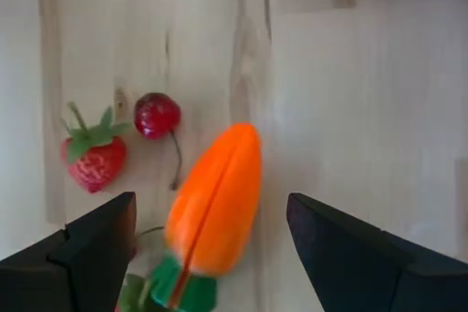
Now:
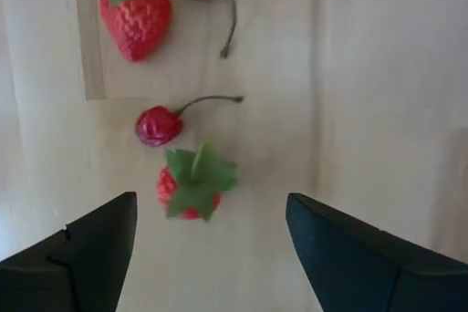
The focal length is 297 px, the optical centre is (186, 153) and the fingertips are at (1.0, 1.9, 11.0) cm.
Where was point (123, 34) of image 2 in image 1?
[80, 179]
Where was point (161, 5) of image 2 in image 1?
[113, 155]
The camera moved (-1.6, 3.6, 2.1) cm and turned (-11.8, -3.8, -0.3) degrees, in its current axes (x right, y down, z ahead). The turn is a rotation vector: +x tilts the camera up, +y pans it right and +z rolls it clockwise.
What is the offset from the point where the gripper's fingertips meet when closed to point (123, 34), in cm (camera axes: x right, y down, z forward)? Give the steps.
Same point in image 1: (80, 179)
Lens distortion: small
Corrected for the turn = (80, 179) rotated by (11.8, 3.8, 0.3) degrees = (101, 117)
Shift in y = 117 - 34 = 83 px
Pixels from centre = 117 - 153 = -36 px
Depth = (focal length × move down - pixels from centre × move ahead) / shift = (297 × 3.6 - (-36) × 2.1) / 83 = (1069.2 - (-75.6)) / 83 = 1144.8 / 83 = 13.8 cm
Right of the camera = (x - centre x) × depth / focal length = (123 - 186) × 13.8 / 297 = -2.9 cm
Down from the camera = (y - centre y) × depth / focal length = (34 - 153) × 13.8 / 297 = -5.5 cm
From the fingertips = (right, down, depth) - fingertips = (-2.9, -5.5, 13.8) - (1.0, 1.9, 11.0) = (-3.9, -7.4, 2.8) cm
Would the fingertips close on that exact spot? no
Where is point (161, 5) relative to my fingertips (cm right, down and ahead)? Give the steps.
Same point in image 1: (113, 155)
Lens distortion: small
Corrected for the turn = (113, 155) rotated by (11.8, 3.8, 0.3) degrees = (133, 93)
Shift in y = 93 - 5 = 88 px
Pixels from centre = 93 - 153 = -60 px
Depth = (focal length × move down - pixels from centre × move ahead) / shift = (297 × 3.6 - (-60) × 2.1) / 88 = (1069.2 - (-126)) / 88 = 1195.2 / 88 = 13.6 cm
Right of the camera = (x - centre x) × depth / focal length = (161 - 186) × 13.6 / 297 = -1.1 cm
Down from the camera = (y - centre y) × depth / focal length = (5 - 153) × 13.6 / 297 = -6.8 cm
From the fingertips = (right, down, depth) - fingertips = (-1.1, -6.8, 13.6) - (1.0, 1.9, 11.0) = (-2.1, -8.7, 2.6) cm
Would the fingertips close on that exact spot? no
